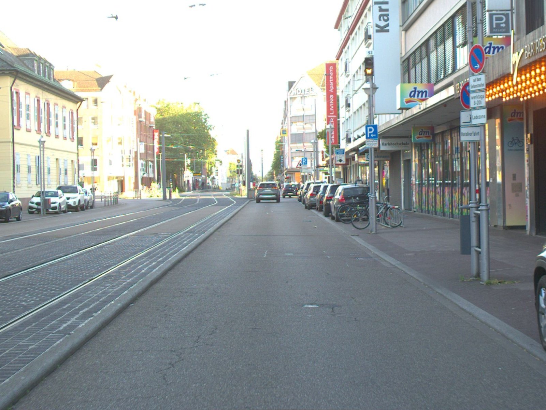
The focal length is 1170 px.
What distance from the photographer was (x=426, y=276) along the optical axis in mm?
18602

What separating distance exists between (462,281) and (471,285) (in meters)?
0.74

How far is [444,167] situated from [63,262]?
26.3 m

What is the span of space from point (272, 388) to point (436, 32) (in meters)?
41.2

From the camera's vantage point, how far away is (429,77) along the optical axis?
163 feet

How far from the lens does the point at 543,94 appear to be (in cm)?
2710

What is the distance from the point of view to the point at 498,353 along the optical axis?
10526mm

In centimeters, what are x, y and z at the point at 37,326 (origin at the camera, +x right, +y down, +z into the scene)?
(-239, 122, 1186)

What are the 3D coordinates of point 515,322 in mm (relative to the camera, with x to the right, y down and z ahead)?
(2604, 1246, 12509)

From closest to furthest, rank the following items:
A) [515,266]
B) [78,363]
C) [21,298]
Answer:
[78,363] < [21,298] < [515,266]

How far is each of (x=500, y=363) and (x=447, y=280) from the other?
7758mm

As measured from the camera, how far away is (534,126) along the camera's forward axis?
32337mm

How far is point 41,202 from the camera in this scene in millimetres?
69343

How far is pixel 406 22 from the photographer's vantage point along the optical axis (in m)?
54.7

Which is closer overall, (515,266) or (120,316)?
(120,316)

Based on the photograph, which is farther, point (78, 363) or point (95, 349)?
point (95, 349)

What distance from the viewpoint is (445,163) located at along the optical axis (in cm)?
4538

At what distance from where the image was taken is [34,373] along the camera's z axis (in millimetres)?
8746

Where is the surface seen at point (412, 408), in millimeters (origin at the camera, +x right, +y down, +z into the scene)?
(942, 1366, 7897)

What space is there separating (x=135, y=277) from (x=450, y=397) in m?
9.93

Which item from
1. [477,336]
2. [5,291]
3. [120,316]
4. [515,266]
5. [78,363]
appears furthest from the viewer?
[515,266]

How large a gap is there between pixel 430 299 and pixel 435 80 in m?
33.4

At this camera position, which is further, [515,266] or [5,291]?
[515,266]
